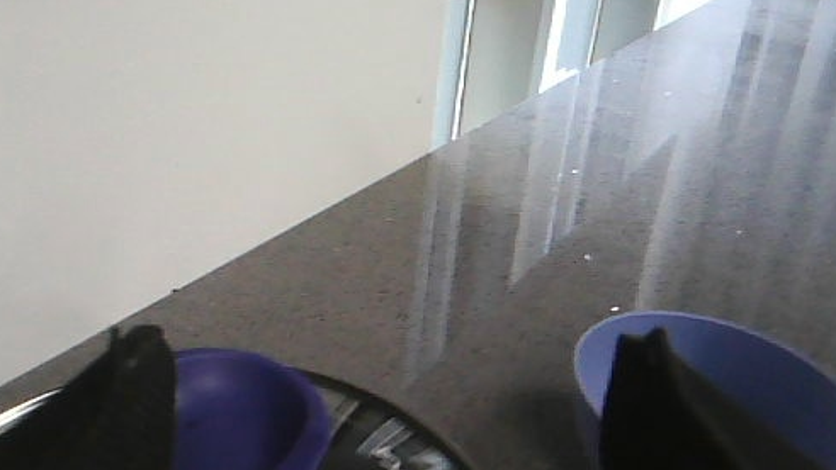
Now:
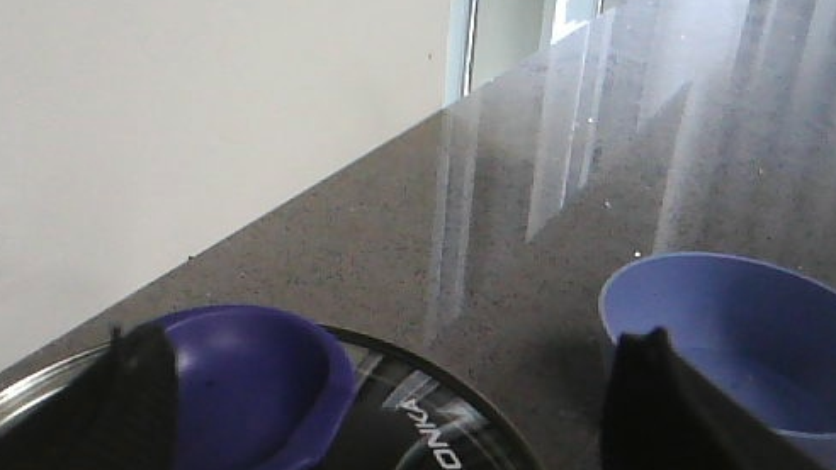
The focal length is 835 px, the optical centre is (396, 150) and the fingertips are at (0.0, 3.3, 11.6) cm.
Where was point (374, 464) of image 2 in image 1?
out of view
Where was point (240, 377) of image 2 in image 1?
[220, 421]
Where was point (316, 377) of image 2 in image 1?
[294, 423]
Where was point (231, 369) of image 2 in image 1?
[211, 413]
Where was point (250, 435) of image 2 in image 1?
out of view
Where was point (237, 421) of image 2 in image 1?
[216, 464]
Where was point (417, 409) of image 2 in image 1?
[390, 456]
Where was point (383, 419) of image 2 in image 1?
[356, 466]
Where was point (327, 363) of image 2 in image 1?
[304, 409]
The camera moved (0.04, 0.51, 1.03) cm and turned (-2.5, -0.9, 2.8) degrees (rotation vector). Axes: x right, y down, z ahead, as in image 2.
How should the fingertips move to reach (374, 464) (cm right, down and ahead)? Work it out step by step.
In image 1: out of view, so can't triangulate
Estimated depth ≈ 21.8 cm
Right of the camera = (x - centre x) × depth / focal length = (374 - 396) × 21.8 / 835 = -0.6 cm
Down from the camera = (y - centre y) × depth / focal length = (464 - 150) × 21.8 / 835 = 8.2 cm
Offset = (right, down, depth) - fingertips = (-0.6, 8.2, 21.8) - (0.0, 3.3, 11.6) = (-0.6, 4.9, 10.2) cm
Is that point where the fingertips would close? no
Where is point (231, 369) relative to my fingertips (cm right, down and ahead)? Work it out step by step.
In image 1: (211, 413)
Lens distortion: small, but there's too little parallax to triangulate reliably
Estimated depth ≈ 19.8 cm
Right of the camera = (x - centre x) × depth / focal length = (231 - 396) × 19.8 / 835 = -3.9 cm
Down from the camera = (y - centre y) × depth / focal length = (369 - 150) × 19.8 / 835 = 5.2 cm
Offset = (right, down, depth) - fingertips = (-3.9, 5.2, 19.8) - (0.0, 3.3, 11.6) = (-3.9, 1.9, 8.2) cm
Is that point where the fingertips would close? no
